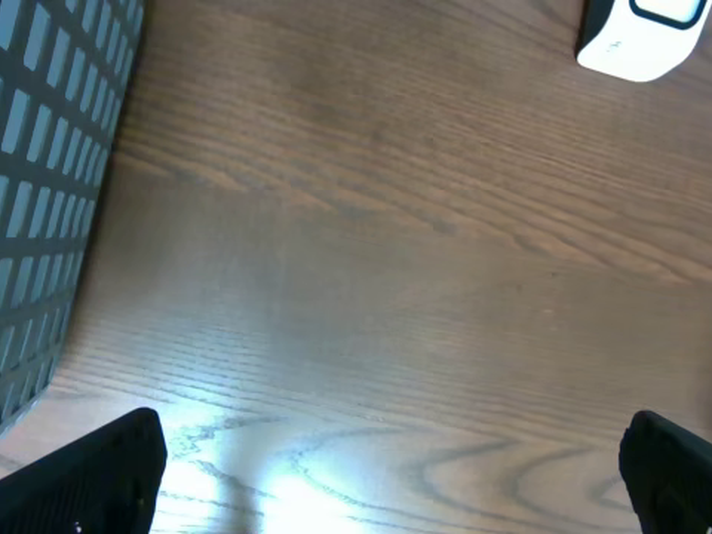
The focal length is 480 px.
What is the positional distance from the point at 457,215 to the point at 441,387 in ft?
0.515

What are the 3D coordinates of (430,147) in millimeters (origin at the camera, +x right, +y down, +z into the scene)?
(68, -107, 428)

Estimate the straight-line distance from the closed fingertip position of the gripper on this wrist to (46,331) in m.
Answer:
0.296

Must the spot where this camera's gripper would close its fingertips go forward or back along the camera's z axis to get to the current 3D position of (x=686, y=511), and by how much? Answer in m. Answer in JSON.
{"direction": "back", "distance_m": 0.020}

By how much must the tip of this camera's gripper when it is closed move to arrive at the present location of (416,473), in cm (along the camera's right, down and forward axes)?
(4.9, 15.3, 33.7)

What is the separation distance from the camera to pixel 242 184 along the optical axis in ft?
1.331

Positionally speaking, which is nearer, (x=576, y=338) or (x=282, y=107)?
(x=282, y=107)

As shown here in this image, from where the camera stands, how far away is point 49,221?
26.9 cm

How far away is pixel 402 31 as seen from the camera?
42.2 centimetres

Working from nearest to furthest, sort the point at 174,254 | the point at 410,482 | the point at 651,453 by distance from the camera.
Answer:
the point at 651,453 < the point at 174,254 < the point at 410,482

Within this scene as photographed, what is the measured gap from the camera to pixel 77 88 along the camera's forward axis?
261mm

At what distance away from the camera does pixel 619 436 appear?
1.516 feet

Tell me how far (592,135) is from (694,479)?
44.9 cm

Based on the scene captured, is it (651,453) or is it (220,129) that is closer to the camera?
(651,453)

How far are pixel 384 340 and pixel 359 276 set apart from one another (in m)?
0.061

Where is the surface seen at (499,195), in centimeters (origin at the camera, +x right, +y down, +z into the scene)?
(13.3, -6.7, 43.8)

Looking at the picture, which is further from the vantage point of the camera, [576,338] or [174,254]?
[576,338]

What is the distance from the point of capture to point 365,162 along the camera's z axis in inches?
16.54

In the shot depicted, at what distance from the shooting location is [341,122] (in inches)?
16.39

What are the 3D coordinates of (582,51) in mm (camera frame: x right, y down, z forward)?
(211, -201, 433)

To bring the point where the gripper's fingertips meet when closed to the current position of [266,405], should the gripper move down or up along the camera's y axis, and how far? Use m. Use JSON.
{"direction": "down", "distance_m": 0.083}

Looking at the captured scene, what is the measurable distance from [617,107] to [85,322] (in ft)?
1.686

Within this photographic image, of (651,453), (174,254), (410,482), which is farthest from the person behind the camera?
(410,482)

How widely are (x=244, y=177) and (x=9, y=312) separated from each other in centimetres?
20.1

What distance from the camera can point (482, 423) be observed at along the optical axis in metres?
0.441

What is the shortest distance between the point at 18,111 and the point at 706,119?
0.573 meters

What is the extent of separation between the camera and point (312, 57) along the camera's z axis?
412 millimetres
